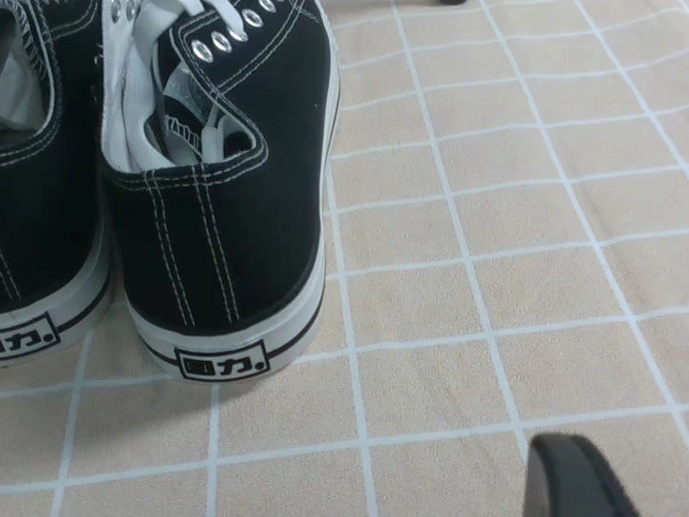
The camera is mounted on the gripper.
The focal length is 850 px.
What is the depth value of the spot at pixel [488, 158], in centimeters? 38.7 centimeters
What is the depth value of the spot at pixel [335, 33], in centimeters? 48.4 centimeters
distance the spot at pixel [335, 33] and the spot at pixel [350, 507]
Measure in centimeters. 30.2 centimeters
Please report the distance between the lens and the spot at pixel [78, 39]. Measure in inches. 11.6 inches
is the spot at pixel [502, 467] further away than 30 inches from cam nope
